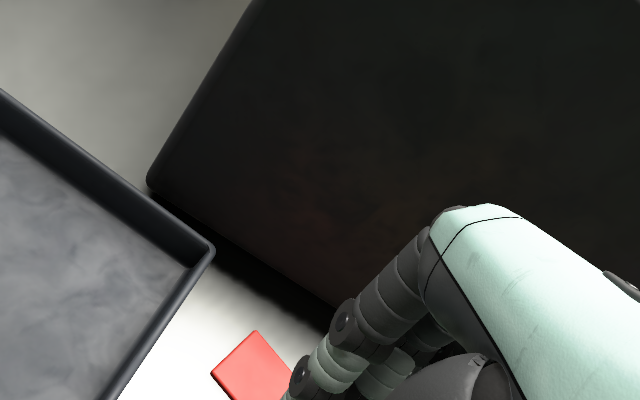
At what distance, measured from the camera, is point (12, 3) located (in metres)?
0.619

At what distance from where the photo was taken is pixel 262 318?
0.585 metres

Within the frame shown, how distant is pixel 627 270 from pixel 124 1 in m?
0.682

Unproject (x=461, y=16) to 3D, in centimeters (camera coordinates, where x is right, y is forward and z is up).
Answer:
(9.8, 37.3, 12.8)

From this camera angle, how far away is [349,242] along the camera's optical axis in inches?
21.84

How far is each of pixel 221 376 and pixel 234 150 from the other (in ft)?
0.712

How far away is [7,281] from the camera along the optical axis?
17.86 inches

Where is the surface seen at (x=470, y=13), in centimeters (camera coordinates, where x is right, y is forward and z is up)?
(10.4, 37.0, 12.9)

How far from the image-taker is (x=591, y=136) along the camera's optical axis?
408 mm

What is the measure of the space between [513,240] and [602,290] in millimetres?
23

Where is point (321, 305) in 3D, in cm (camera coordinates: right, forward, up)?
(0.2, 64.0, -12.6)

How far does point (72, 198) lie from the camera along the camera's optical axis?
0.526 m

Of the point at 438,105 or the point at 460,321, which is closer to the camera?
the point at 460,321

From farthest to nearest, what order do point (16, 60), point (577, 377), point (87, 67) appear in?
point (87, 67) → point (16, 60) → point (577, 377)

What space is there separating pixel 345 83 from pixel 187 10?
45.9cm

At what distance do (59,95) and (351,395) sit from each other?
53.7cm

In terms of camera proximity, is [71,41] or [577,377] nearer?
[577,377]

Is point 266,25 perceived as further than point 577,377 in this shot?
Yes

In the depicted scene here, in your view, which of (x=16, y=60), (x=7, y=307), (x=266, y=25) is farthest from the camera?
(x=16, y=60)

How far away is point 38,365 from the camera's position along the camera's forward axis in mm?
434

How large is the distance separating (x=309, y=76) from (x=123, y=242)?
0.254m

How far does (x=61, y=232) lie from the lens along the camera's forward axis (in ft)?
1.646

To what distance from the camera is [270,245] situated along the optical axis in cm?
59.0
